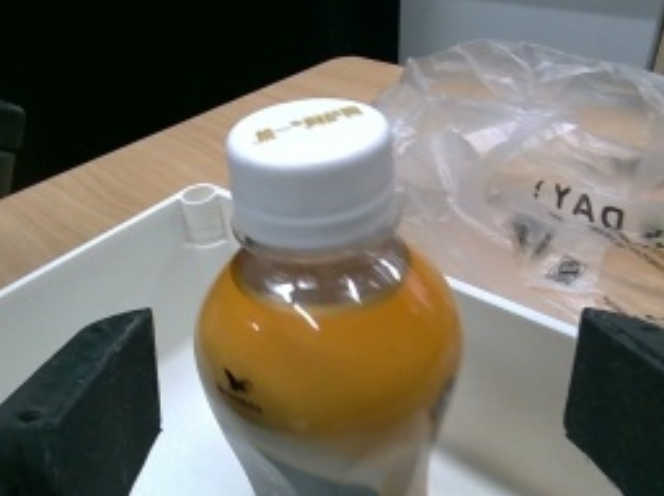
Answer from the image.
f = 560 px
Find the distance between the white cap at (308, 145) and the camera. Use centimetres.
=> Around 9.5 cm.
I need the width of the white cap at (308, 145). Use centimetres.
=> 2.9 cm
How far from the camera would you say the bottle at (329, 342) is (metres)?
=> The bottle at (329, 342) sits about 0.104 m away.
